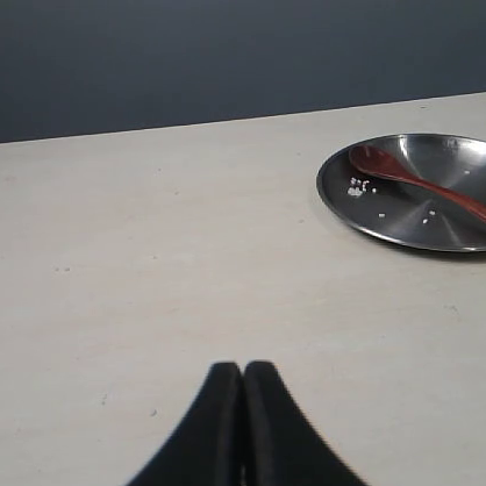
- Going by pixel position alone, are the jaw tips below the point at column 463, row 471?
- No.
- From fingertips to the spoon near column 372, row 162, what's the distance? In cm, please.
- It measures 44.0 cm.
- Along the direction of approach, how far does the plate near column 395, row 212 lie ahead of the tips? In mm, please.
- 354 mm or so.
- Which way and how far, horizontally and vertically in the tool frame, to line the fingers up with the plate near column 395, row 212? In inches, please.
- Shift 5.2 in right and 2.5 in down.
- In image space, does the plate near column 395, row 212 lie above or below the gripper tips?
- The plate near column 395, row 212 appears above the gripper tips in the photo.
